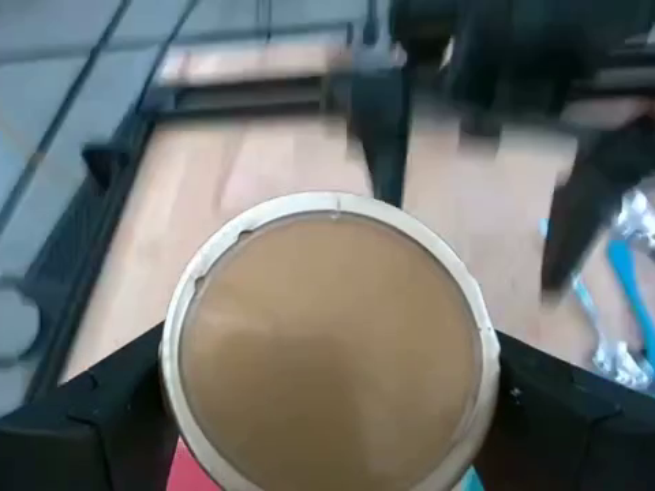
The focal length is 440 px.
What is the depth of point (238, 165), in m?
0.551
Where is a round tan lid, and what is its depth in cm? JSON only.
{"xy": [329, 345], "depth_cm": 7.9}
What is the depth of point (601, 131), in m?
0.201
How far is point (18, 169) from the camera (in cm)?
198.7
